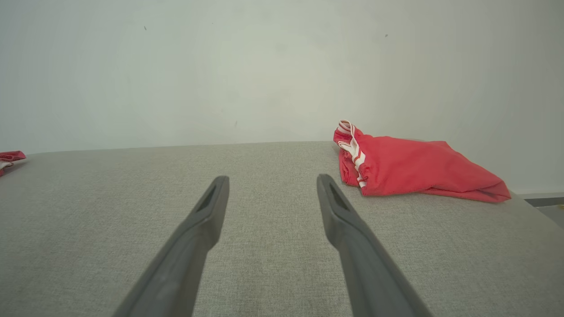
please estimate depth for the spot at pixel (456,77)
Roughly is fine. 565mm
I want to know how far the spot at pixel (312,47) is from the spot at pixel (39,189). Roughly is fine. 599mm
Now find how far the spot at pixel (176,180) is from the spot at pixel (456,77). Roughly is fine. 690mm
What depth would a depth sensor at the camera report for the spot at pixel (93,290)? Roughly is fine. 184mm
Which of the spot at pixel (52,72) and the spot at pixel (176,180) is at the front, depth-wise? the spot at pixel (176,180)
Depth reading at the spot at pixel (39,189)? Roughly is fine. 328mm
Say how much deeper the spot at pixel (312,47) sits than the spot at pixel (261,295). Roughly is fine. 373mm
